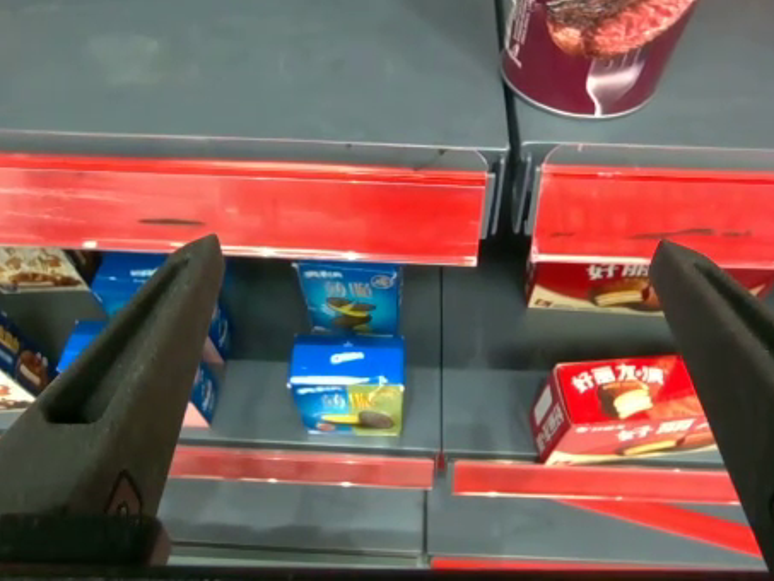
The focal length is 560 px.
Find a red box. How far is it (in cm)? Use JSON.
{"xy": [617, 410], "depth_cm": 44.6}
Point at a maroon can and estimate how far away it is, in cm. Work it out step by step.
Pixel: (598, 17)
Endpoints: (506, 41), (675, 41)
Apparent size = 675 - 506 = 169 px
Real size ≈ 5.9 cm
Depth = focal length * real size / apparent size = 560 * 5.9 / 169 = 19.6 cm
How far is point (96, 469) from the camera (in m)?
0.07
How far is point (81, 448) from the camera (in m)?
0.07
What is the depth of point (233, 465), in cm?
54.4
